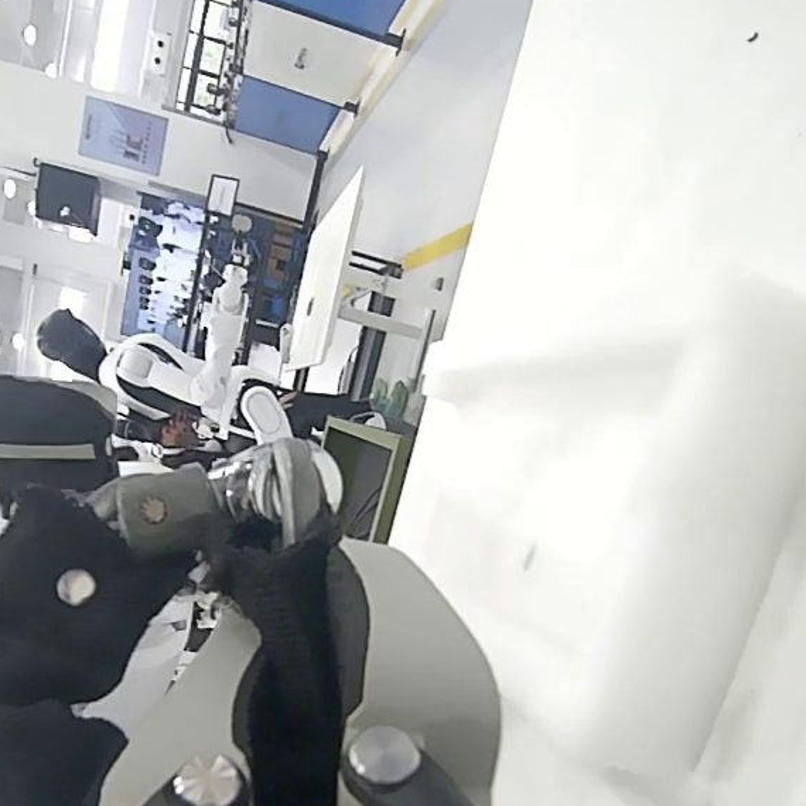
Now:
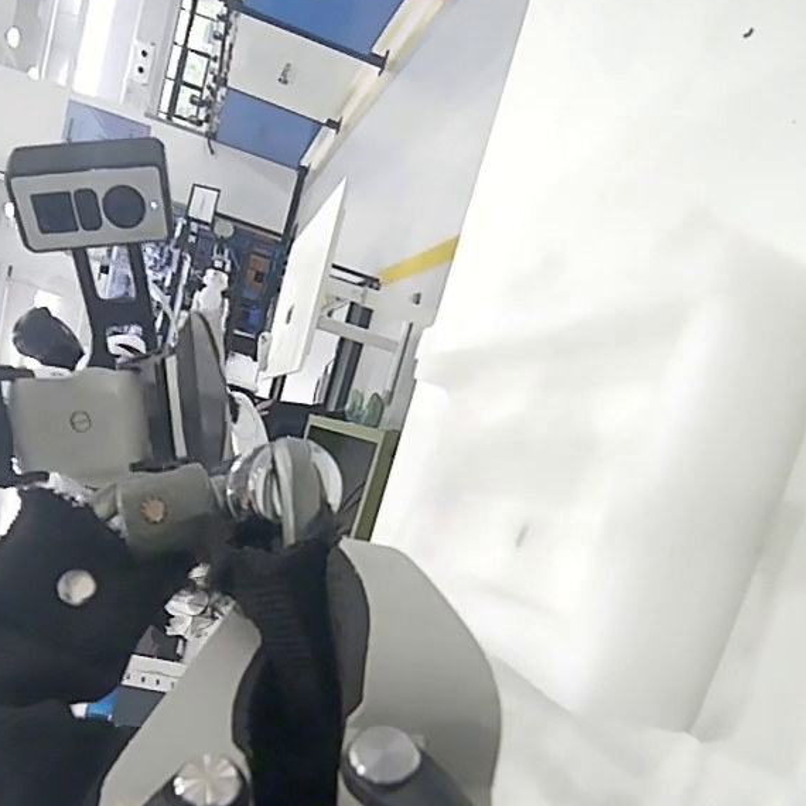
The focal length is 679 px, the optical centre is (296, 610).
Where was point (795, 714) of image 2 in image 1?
[796, 759]
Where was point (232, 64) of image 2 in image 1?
[248, 50]
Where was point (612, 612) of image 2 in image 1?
[611, 655]
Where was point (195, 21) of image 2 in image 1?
[210, 8]
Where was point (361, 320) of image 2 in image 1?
[383, 308]
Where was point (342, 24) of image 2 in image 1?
[358, 6]
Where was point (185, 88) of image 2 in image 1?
[203, 76]
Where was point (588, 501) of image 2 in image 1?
[594, 528]
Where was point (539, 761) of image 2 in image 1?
[549, 786]
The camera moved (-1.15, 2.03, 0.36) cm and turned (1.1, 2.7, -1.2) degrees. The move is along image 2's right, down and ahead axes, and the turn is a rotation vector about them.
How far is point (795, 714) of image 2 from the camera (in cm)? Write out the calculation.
In image 1: (796, 759)
Lens distortion: too large to triangulate
Depth by eye ≈ 20.2 cm
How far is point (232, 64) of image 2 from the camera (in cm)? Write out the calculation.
In image 1: (248, 50)
Lens distortion: too large to triangulate
Depth by eye ≈ 434.1 cm
